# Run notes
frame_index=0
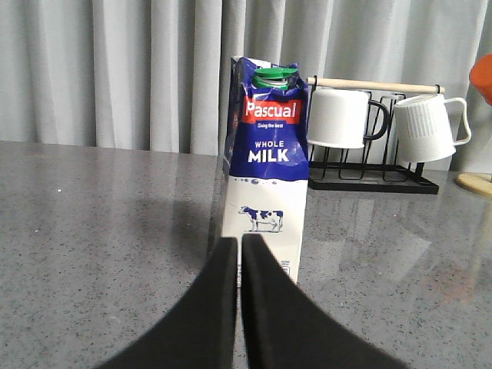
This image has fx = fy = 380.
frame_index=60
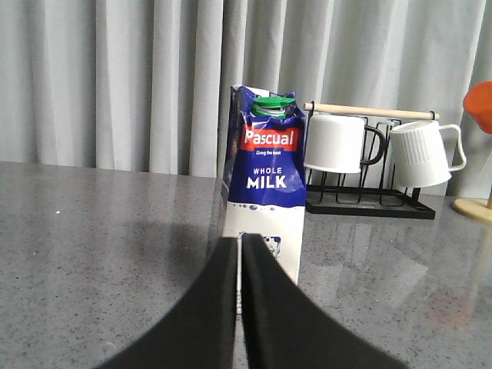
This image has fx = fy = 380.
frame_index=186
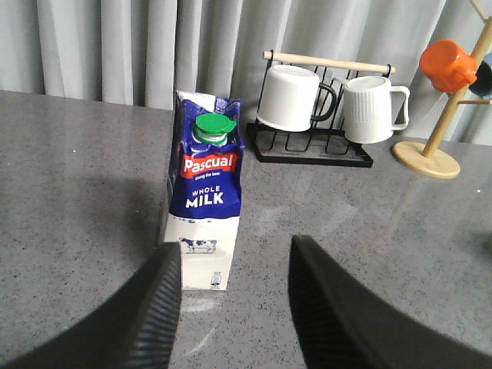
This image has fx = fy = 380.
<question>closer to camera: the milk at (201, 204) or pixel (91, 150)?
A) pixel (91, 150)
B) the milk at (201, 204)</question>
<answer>B</answer>
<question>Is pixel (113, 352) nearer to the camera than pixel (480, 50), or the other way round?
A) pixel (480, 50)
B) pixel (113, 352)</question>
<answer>B</answer>
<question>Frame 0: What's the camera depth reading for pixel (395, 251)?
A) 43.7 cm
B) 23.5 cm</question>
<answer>A</answer>
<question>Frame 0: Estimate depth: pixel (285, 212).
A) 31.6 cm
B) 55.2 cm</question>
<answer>A</answer>
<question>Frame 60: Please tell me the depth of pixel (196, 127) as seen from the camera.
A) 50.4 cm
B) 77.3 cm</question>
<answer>B</answer>
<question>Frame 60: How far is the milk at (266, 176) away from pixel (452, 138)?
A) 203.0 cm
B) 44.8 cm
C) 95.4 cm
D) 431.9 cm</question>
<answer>B</answer>
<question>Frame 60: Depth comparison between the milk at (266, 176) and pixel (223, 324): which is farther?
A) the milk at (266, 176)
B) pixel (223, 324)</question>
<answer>A</answer>
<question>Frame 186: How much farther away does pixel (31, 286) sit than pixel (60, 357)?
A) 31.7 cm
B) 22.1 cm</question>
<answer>A</answer>
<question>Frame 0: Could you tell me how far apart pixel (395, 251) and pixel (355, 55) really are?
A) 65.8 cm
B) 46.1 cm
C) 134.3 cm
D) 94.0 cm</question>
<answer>B</answer>
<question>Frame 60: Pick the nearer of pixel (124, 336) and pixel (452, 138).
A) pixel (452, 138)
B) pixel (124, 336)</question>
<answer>B</answer>
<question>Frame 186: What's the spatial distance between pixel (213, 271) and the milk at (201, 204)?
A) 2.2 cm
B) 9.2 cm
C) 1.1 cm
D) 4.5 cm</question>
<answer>B</answer>
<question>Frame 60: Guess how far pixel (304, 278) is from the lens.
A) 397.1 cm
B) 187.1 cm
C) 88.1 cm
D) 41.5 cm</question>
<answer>D</answer>
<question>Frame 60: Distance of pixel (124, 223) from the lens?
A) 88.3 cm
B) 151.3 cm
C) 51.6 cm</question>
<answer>C</answer>
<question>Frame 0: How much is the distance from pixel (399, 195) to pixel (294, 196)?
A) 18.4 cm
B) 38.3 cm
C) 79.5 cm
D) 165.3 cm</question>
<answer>B</answer>
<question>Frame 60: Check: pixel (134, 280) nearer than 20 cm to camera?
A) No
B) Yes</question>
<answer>A</answer>
